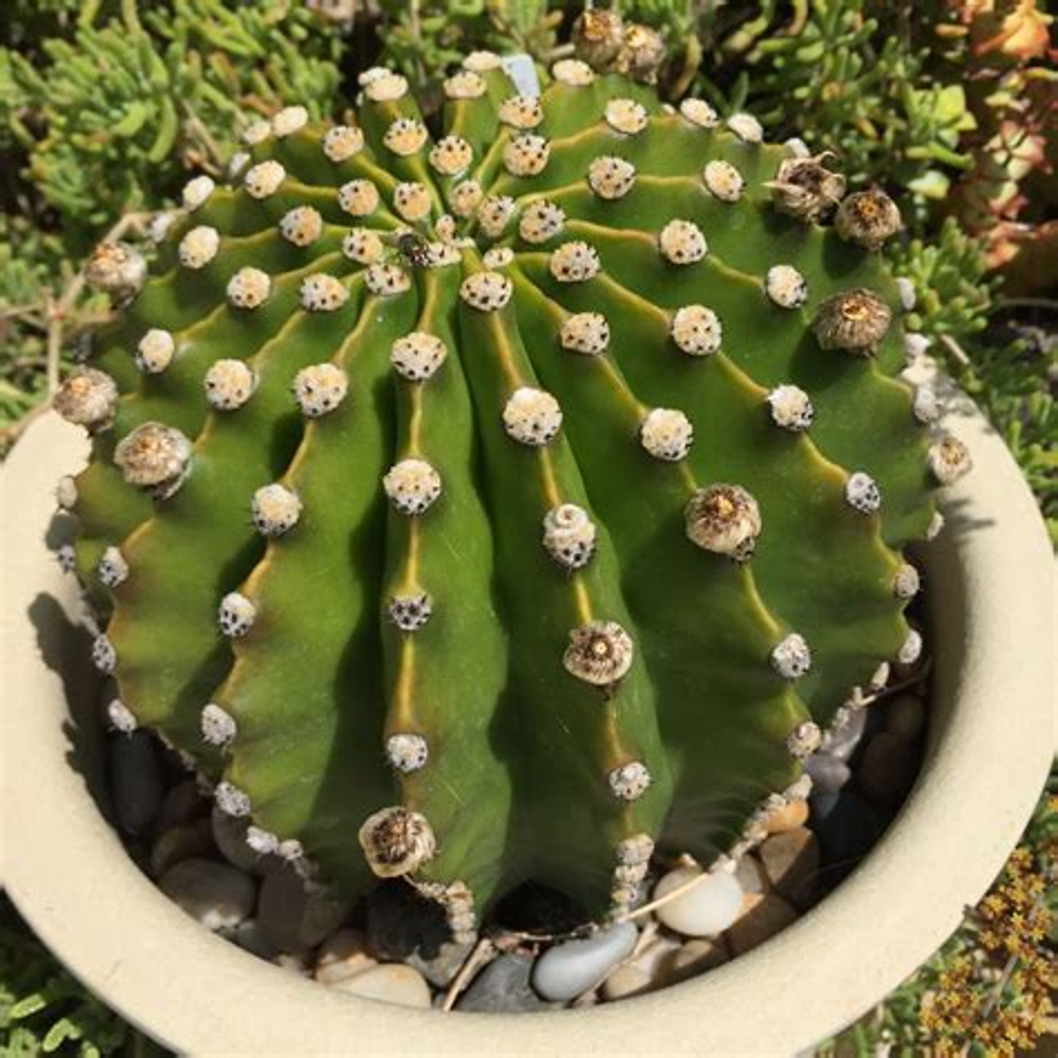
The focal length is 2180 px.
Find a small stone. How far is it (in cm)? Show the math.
Location: (581, 963)
Opposite edges: (536, 989), (637, 931)
Size in pixels = √((637 - 536)² + (989 - 931)²) = 116 px
Actual size ≈ 3.5 cm
Distance = focal length × actual size / size in pixels = 2180 × 3.5 / 116 = 65.8 cm
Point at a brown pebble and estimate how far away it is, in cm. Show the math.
Location: (793, 864)
Opposite edges: (786, 831), (802, 905)
Size in pixels = √((802 - 786)² + (905 - 831)²) = 76 px
Actual size ≈ 2.4 cm
Distance = focal length × actual size / size in pixels = 2180 × 2.4 / 76 = 68.8 cm
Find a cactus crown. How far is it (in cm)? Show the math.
Location: (505, 483)
Opposite edges: (97, 643), (900, 342)
Size in pixels = √((900 - 97)² + (643 - 342)²) = 858 px
Actual size ≈ 22.6 cm
Distance = focal length × actual size / size in pixels = 2180 × 22.6 / 858 = 57.4 cm
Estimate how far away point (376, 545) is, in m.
0.56
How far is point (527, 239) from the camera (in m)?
0.57
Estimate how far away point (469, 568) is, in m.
0.56
